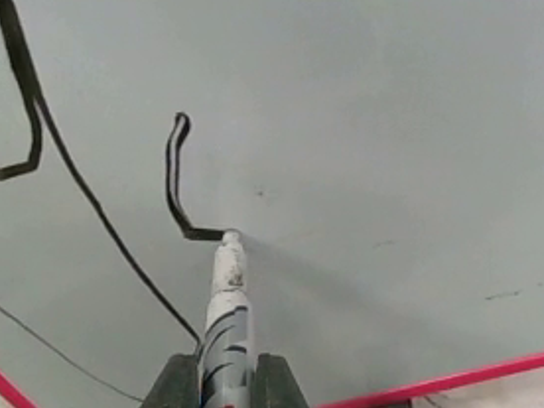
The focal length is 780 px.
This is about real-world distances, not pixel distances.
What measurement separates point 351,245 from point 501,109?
0.049m

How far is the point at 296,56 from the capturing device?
0.527ft

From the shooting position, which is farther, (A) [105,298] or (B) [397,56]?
(A) [105,298]

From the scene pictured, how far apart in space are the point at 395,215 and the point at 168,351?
3.00 inches

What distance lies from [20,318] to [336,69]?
10.9 cm

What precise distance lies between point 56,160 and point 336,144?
63 millimetres

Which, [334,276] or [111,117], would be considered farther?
[334,276]

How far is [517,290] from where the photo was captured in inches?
8.04

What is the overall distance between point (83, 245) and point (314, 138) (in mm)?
64

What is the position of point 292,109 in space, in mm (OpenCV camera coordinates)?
(4, -20, 169)

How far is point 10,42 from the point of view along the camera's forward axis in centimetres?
15.7

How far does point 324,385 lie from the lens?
0.747 ft

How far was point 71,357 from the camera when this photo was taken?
0.713 ft

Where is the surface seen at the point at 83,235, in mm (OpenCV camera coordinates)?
(-46, 8, 189)

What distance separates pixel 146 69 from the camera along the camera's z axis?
0.531ft

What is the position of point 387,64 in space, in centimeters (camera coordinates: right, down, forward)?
(2.4, -2.9, 16.3)

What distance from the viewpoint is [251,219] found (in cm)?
18.7

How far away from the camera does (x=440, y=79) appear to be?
6.51 inches

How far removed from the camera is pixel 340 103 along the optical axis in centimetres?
16.8
